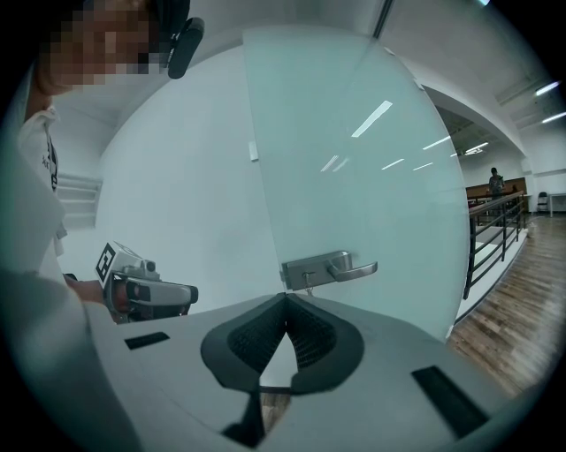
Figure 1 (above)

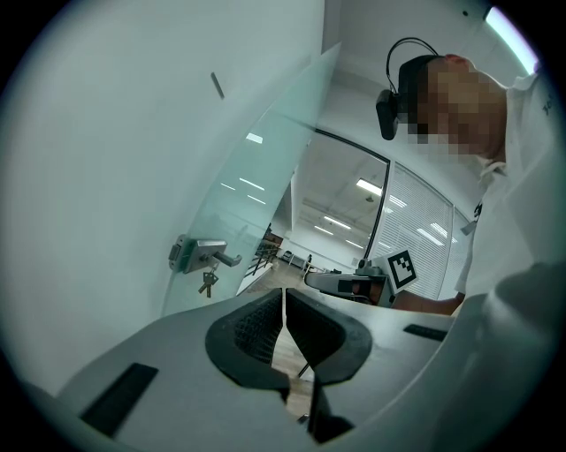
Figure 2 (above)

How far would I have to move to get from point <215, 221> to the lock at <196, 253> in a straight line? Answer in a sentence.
Between point <215, 221> and the lock at <196, 253>, the distance is 8.8 centimeters.
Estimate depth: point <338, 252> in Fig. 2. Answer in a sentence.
The z-distance from the camera to point <338, 252> in Fig. 2 is 500.5 centimeters.
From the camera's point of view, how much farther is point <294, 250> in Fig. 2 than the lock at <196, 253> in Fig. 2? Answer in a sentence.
The depth of point <294, 250> in Fig. 2 minus the depth of the lock at <196, 253> in Fig. 2 comes out to 496.1 centimeters.
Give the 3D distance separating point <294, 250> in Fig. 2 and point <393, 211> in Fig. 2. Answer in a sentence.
distance from point <294, 250> in Fig. 2 to point <393, 211> in Fig. 2 is roughly 434.4 centimeters
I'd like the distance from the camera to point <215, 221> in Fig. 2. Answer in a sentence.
The range from the camera to point <215, 221> in Fig. 2 is 28.7 centimeters.
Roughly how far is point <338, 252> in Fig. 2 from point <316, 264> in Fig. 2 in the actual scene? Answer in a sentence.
The Euclidean distance from point <338, 252> in Fig. 2 to point <316, 264> in Fig. 2 measures 96.0 centimeters.
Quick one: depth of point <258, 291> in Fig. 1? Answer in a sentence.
The photo places point <258, 291> in Fig. 1 at a depth of 36.1 centimeters.
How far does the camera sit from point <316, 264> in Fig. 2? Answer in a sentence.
The photo places point <316, 264> in Fig. 2 at a depth of 503.9 centimeters.
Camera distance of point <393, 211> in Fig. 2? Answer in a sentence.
From the lens, point <393, 211> in Fig. 2 is about 102.1 centimeters away.
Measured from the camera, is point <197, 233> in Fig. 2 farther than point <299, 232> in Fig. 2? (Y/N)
N
